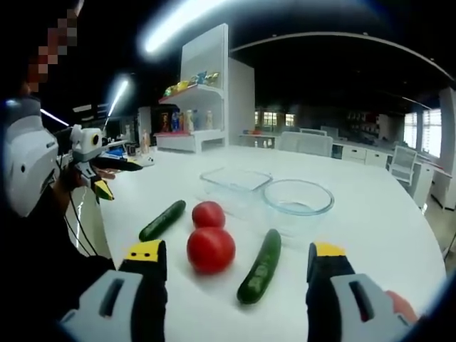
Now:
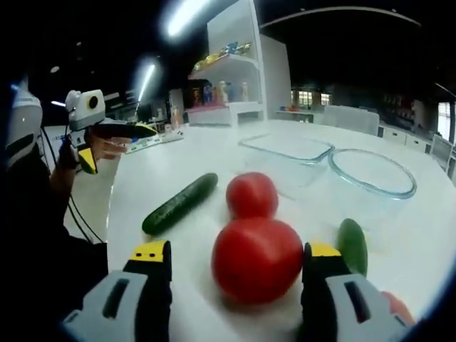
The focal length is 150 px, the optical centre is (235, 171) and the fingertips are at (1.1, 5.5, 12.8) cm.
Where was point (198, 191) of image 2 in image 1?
[173, 213]
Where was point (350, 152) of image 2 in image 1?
[284, 182]
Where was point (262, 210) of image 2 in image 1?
[214, 224]
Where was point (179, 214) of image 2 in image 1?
[162, 228]
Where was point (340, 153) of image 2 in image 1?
[274, 184]
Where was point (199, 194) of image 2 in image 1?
[174, 216]
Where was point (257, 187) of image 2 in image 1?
[211, 211]
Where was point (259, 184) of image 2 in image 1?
[213, 209]
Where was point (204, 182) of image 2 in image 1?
[176, 207]
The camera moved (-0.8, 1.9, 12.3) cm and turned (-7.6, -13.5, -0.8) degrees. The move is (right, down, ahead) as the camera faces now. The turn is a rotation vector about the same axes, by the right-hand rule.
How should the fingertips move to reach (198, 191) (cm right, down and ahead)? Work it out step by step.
In image 1: (173, 213)
Lens distortion: too large to triangulate
Depth by eye ≈ 22.9 cm
Right of the camera ≈ -5.8 cm
Down from the camera ≈ 3.1 cm
From the fingertips = (right, down, depth) − fingertips = (-5.8, 3.1, 22.9) − (1.1, 5.5, 12.8) = (-6.9, -2.4, 10.1) cm
If I closed now, would that point be between the fingertips? no
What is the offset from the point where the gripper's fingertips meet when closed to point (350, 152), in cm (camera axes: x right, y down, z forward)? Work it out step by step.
In image 1: (284, 182)
Lens distortion: too large to triangulate
Depth by eye ≈ 22.5 cm
Right of the camera ≈ 22.2 cm
Down from the camera ≈ -3.6 cm
From the fingertips = (right, down, depth) − fingertips = (22.2, -3.6, 22.5) − (1.1, 5.5, 12.8) = (21.1, -9.1, 9.7) cm
If I closed now, would that point be between the fingertips? no
